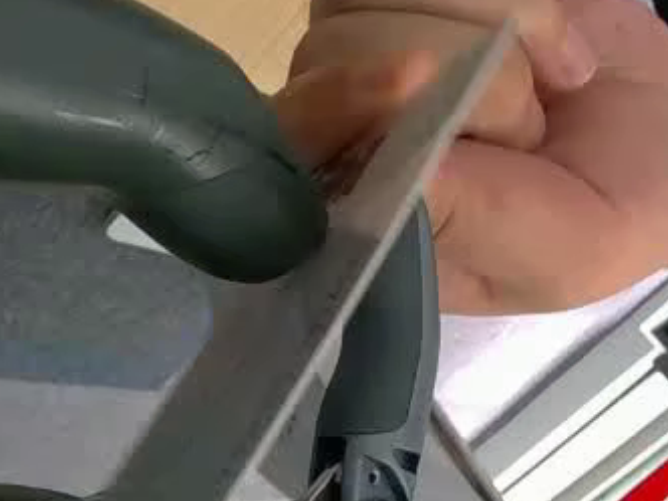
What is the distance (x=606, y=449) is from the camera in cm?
342.4

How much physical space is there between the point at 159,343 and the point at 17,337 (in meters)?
0.34

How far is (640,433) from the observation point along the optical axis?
11.140ft

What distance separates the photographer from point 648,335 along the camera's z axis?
314.7cm

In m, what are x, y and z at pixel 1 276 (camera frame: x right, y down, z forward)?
(-0.595, 0.049, 1.543)

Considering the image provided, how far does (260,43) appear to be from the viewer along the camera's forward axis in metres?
0.45

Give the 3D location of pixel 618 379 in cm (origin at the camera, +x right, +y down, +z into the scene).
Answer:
(104.1, 47.4, 314.5)

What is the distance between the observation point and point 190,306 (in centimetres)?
186.8

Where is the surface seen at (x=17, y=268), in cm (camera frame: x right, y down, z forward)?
(-56.5, 3.4, 154.4)

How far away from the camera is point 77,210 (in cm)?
150.9

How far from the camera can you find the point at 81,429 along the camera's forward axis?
2.04 metres

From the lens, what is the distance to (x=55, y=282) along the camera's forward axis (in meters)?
1.62

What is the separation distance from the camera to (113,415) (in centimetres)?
205.8
